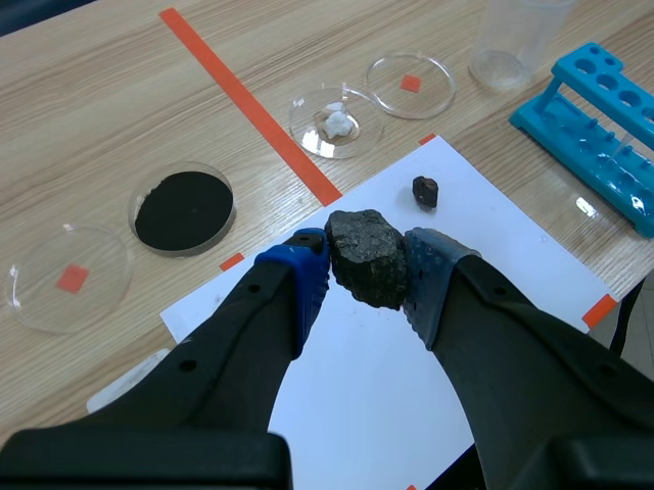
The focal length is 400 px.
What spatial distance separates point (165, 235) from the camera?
1.058 ft

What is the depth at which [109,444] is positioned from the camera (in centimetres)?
5.2

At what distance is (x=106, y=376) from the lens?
0.907ft

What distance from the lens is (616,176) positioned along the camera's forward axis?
34.8cm

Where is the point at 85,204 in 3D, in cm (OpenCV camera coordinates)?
(-20.7, -4.0, 33.7)

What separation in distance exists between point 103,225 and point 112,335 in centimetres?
9.6

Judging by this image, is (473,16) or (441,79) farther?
(473,16)

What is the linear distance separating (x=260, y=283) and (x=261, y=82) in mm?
353

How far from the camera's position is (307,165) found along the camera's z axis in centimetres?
36.1

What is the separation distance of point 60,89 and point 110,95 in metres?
0.05

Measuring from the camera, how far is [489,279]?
0.11m

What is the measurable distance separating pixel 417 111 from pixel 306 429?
0.994 ft

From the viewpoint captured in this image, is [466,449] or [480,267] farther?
[466,449]

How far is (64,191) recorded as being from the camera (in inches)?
13.48

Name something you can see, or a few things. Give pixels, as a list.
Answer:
- mineral (367, 256)

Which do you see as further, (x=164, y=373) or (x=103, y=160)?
(x=103, y=160)

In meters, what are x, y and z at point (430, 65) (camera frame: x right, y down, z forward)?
(0.106, -0.197, 0.422)

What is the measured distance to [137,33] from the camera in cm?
43.3
